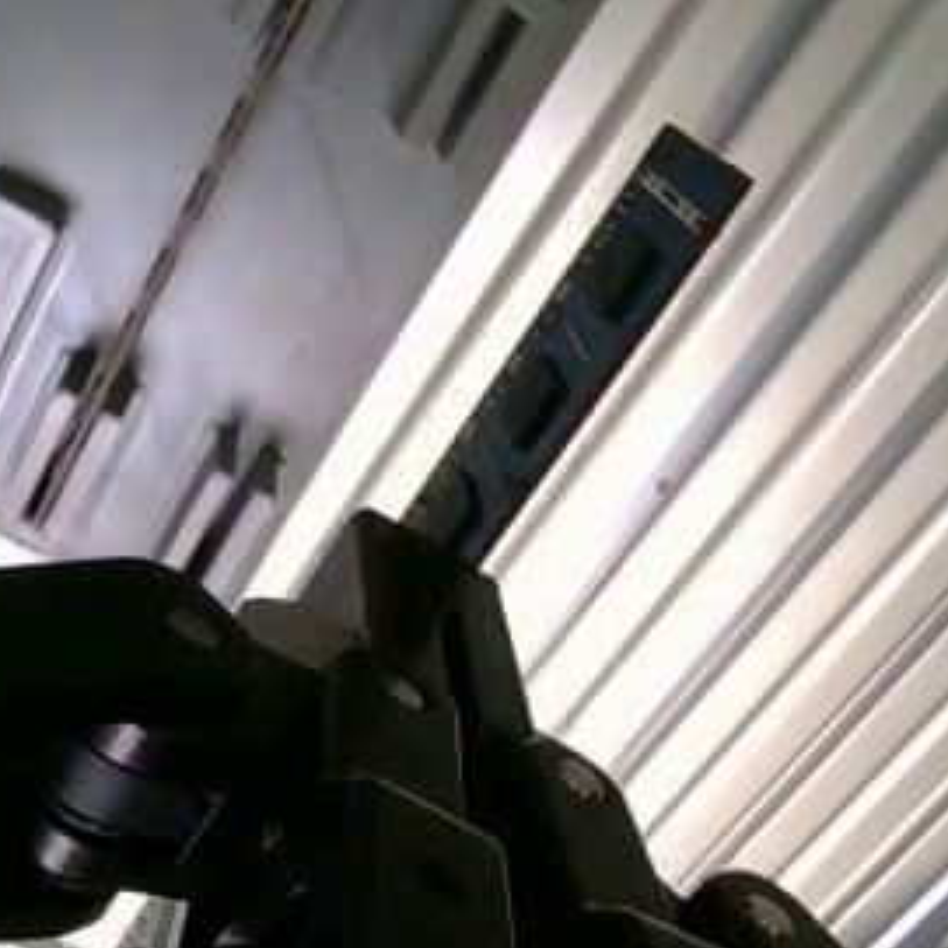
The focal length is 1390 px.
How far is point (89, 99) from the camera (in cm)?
27.3
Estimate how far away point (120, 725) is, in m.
0.103
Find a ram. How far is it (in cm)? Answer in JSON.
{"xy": [582, 334], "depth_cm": 14.1}
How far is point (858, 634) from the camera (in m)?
0.340
